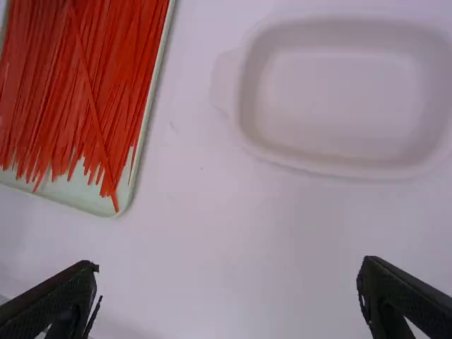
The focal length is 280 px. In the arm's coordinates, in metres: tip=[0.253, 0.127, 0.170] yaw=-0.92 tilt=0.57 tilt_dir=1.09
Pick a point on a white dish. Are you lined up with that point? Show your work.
White dish: at (339, 92)
Spot straight below the gripper: (281, 216)
Error right in the picture ≈ 0.062 m
Error up in the picture ≈ 0.125 m
Picture right, in the arm's axes = (cos(yaw), sin(yaw)) = (cos(-0.92), sin(-0.92)) = (0.606, -0.796)
Picture up, in the arm's axes = (-sin(yaw), cos(yaw)) = (0.796, 0.606)
Move = error right × picture right + error up × picture up = 0.062 × (0.606, -0.796) + 0.125 × (0.796, 0.606) = (0.137, 0.026) m
Target = tip + move = (0.253, 0.127) + (0.137, 0.026) = (0.390, 0.153) m
Length of the move = √(0.137² + 0.026²) = 0.139 m
Lined up (within 0.02 m)? 0.139 ≥ 0.02, so no
